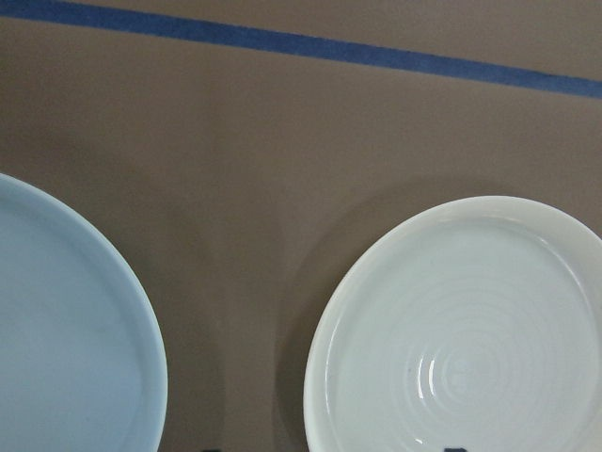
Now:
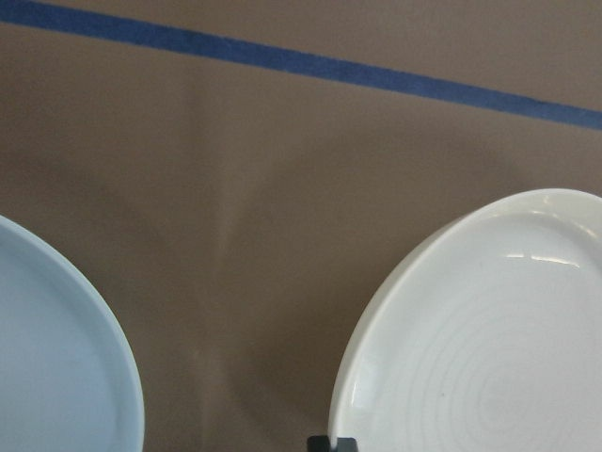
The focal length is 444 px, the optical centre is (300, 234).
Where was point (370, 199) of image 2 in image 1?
[380, 174]
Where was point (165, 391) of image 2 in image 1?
[189, 359]
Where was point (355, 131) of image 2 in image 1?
[363, 109]
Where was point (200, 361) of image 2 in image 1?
[222, 330]
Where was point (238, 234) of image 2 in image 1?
[255, 209]
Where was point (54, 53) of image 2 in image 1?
[84, 46]
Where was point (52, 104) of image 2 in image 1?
[83, 92]
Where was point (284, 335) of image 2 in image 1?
[301, 306]
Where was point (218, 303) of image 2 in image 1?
[237, 275]
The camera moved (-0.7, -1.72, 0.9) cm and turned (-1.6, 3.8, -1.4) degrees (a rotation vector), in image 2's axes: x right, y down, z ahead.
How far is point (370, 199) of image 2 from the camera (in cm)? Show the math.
In image 1: (380, 174)
Lens distortion: small
Without the rotation = (380, 174) rotated by (1.6, -3.8, 1.4) degrees = (352, 164)
Disparity in y = 164 - 199 = -35 px
Pixels from centre = 164 - 234 = -70 px
Depth = (focal length * move down - pixels from centre * move ahead) / disparity = (444 * (-1.72) - (-70) * 0.9) / (-35) = (-763.68 - (-63)) / (-35) = -700.68 / (-35) = 20.0 cm
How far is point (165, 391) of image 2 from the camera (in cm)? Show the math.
In image 1: (189, 359)
Lens distortion: small
Without the rotation = (189, 359) rotated by (1.6, -3.8, 1.4) degrees = (155, 345)
Disparity in y = 345 - 391 = -46 px
Pixels from centre = 345 - 234 = 111 px
Depth = (focal length * move down - pixels from centre * move ahead) / disparity = (444 * (-1.72) - 111 * 0.9) / (-46) = (-763.68 - 99.9) / (-46) = -863.58 / (-46) = 18.8 cm
